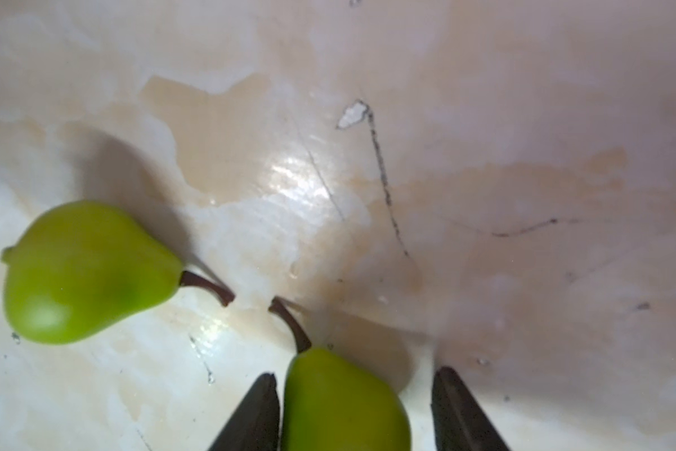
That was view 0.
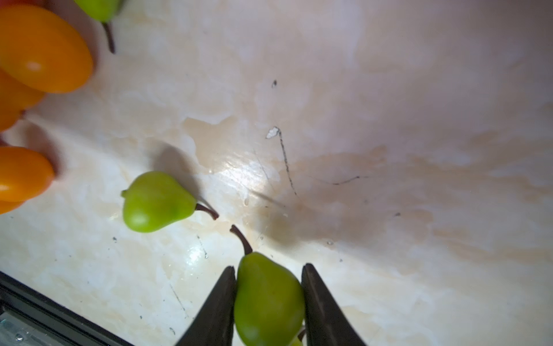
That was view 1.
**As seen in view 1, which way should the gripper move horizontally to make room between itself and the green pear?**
right

